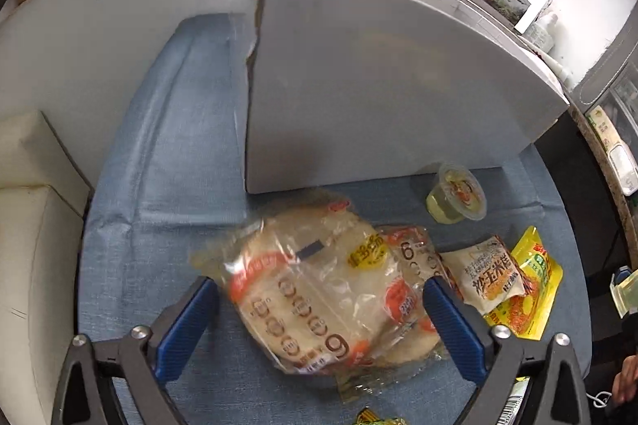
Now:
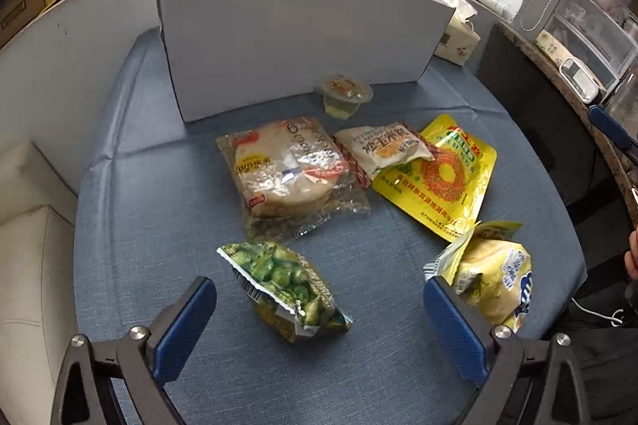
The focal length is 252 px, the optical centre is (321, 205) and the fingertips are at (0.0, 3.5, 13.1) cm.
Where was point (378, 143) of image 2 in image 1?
[488, 278]
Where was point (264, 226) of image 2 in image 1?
[359, 378]
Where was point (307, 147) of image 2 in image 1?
[423, 283]
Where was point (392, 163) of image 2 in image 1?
[495, 305]
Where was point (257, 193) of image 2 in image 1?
[361, 343]
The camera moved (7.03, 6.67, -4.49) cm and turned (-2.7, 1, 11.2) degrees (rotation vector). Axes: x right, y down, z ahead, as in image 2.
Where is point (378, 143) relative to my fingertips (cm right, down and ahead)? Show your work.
In image 1: (488, 278)
Lens distortion: too large to triangulate
Depth ≈ 18.3 cm
Right of the camera ≈ 4.3 cm
Down from the camera ≈ -4.8 cm
From the fingertips = (right, down, depth) - fingertips = (4.3, -4.8, 18.3) - (0.0, 3.5, 13.1) = (4.3, -8.3, 5.2) cm
Would the fingertips close on that exact spot? no
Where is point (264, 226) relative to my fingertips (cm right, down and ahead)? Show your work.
In image 1: (359, 378)
Lens distortion: too large to triangulate
Depth ≈ 15.6 cm
Right of the camera = (x - centre x) · depth / focal length = (264 - 321) · 15.6 / 252 = -3.5 cm
Down from the camera = (y - centre y) · depth / focal length = (226 - 205) · 15.6 / 252 = 1.3 cm
From the fingertips = (right, down, depth) - fingertips = (-3.5, 1.3, 15.6) - (0.0, 3.5, 13.1) = (-3.5, -2.2, 2.5) cm
Would the fingertips close on that exact spot? no
